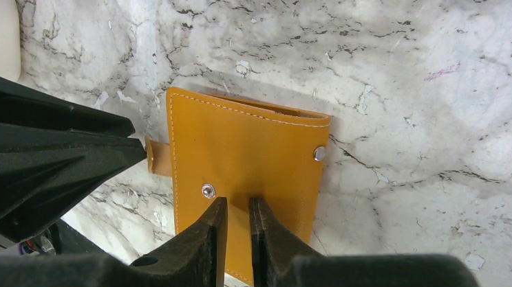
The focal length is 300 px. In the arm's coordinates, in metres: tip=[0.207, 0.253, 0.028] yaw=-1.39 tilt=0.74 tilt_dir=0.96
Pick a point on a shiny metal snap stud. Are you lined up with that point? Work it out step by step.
Shiny metal snap stud: pixel (207, 189)
Where the gripper would land if it went straight down: (243, 200)
Offset right in the image ≈ -0.022 m
Offset up in the image ≈ 0.002 m
Image right, in the arm's axes = (cos(yaw), sin(yaw)) = (cos(-1.39), sin(-1.39)) = (0.180, -0.984)
Image up, in the arm's axes = (-sin(yaw), cos(yaw)) = (0.984, 0.180)
Move = offset right × image right + offset up × image up = -0.022 × (0.180, -0.984) + 0.002 × (0.984, 0.180) = (-0.002, 0.022) m
Goal = tip + move = (0.207, 0.253) + (-0.002, 0.022) = (0.205, 0.275) m
Length of the move = √((-0.002)² + 0.022²) = 0.022 m
Lined up (within 0.02 m)? 0.022 ≥ 0.02, so no
